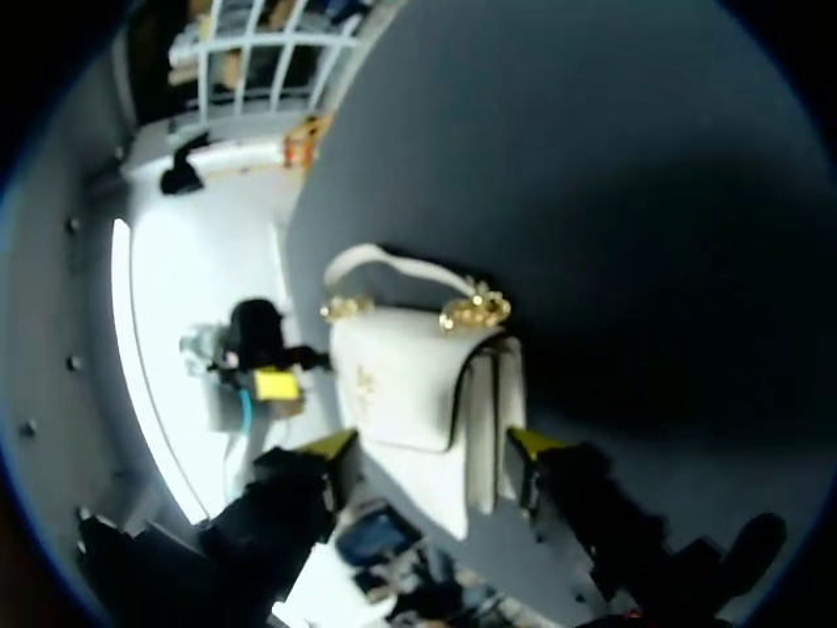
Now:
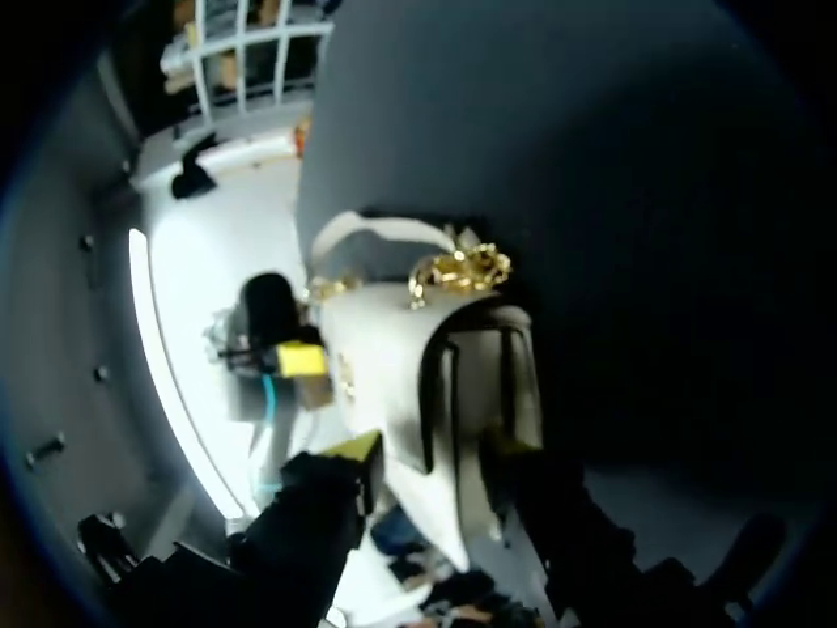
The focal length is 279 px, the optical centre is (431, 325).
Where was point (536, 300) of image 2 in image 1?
[531, 332]
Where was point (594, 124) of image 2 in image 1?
[577, 230]
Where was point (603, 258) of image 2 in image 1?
[571, 310]
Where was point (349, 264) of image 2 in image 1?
[361, 289]
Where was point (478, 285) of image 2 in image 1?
[487, 322]
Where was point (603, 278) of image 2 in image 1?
[571, 321]
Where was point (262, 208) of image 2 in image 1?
[246, 215]
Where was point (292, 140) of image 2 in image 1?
[281, 150]
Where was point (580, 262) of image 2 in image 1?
[557, 311]
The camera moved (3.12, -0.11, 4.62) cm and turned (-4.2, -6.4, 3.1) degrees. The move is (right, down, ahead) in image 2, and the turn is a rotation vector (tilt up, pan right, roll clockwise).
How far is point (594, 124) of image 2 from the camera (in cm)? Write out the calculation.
Same point in image 1: (577, 230)
Lens distortion: too large to triangulate
Depth: about 4.9 cm
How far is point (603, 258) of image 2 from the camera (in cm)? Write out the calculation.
Same point in image 1: (571, 310)
Lens distortion: too large to triangulate
Depth: about 6.4 cm
